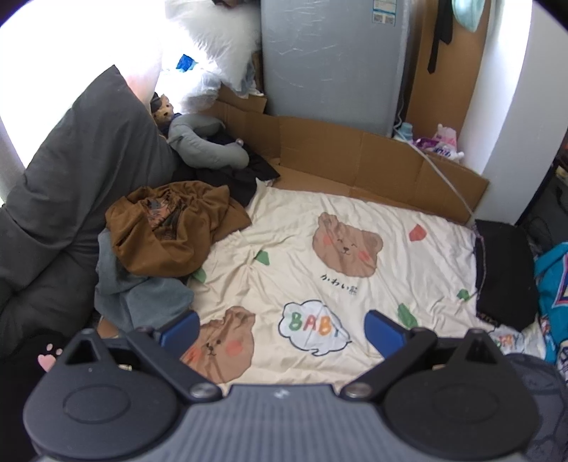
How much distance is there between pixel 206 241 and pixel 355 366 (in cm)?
48.0

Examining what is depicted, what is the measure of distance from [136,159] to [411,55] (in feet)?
3.275

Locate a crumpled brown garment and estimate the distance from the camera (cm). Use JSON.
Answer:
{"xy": [170, 231], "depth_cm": 62.6}

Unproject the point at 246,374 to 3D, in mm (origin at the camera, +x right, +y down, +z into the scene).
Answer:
(-77, 263, 511)

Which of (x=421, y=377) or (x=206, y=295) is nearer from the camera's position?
(x=421, y=377)

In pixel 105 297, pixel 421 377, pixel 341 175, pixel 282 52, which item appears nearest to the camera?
pixel 421 377

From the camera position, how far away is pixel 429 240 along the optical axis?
0.729 m

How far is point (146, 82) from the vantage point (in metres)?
0.619

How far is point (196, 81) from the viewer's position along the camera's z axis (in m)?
0.720

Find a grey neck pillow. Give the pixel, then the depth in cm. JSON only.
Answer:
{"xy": [206, 149], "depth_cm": 72.4}

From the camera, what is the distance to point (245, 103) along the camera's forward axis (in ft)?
2.614

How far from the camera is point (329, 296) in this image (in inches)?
24.84

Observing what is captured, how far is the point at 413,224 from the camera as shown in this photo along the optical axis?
77.0 centimetres

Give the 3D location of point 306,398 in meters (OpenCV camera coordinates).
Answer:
(0.006, 0.036, 0.057)

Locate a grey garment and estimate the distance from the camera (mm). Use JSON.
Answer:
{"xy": [142, 295], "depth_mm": 527}

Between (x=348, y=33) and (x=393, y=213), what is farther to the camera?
(x=393, y=213)

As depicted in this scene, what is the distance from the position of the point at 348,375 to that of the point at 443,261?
0.445 meters

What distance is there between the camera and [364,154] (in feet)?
2.634

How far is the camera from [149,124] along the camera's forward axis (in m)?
0.655

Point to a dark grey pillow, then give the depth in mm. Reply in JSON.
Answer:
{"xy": [71, 199], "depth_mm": 487}

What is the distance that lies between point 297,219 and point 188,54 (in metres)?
0.705

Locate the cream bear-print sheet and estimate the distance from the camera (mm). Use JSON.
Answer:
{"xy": [320, 249], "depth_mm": 715}
